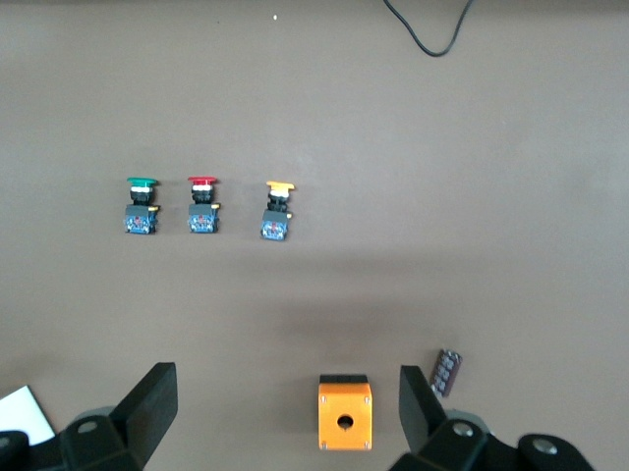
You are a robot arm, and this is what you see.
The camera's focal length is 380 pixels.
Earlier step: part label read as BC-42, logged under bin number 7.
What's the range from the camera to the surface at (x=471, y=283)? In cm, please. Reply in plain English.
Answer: From the lens, the surface at (x=471, y=283) is about 55.3 centimeters away.
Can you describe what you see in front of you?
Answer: A plain grey-beige surface holds a row of three small push-button parts with differently coloured caps on the left. Lower down are an orange box with a round black hole and a small dark part lying at an angle, with your black gripper at the bottom edge. A dark cable loops in at the top, and a bright white corner shows at the lower left.
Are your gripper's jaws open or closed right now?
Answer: Your jaws are apart, in an open position.
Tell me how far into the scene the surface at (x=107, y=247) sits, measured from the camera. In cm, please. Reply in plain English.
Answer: Measured from the camera, the surface at (x=107, y=247) is 56.1 centimeters away.
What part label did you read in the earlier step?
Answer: BC-42
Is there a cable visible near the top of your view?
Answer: Yes, a dark one.
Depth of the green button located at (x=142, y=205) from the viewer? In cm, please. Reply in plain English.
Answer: The camera is separated from the green button located at (x=142, y=205) by 52.9 centimeters.
